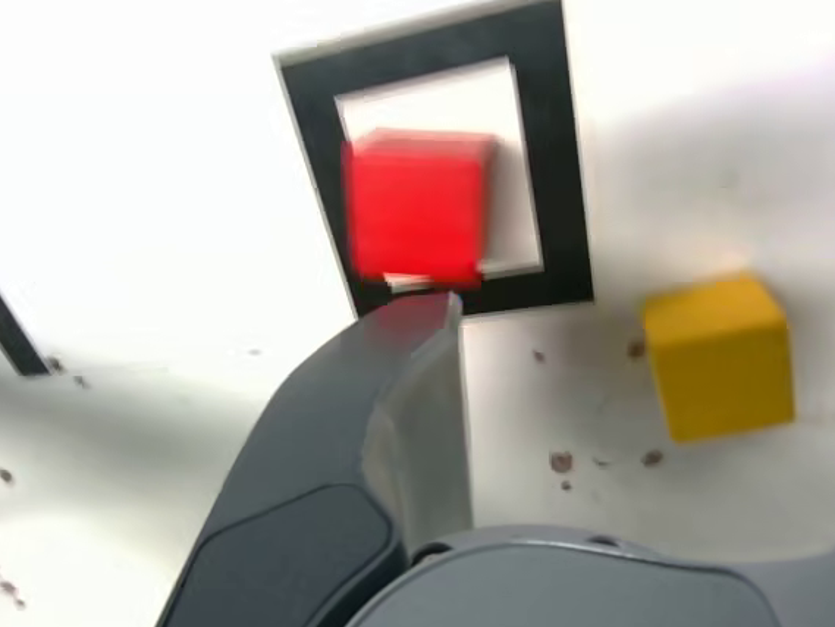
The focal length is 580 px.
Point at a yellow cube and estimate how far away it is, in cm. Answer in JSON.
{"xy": [716, 334], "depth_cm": 17.6}
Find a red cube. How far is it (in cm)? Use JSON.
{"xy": [417, 184], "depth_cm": 16.8}
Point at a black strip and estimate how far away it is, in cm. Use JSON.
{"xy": [527, 35], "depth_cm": 18.0}
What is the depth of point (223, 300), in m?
0.25
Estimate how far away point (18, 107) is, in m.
0.22
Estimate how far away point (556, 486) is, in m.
0.27
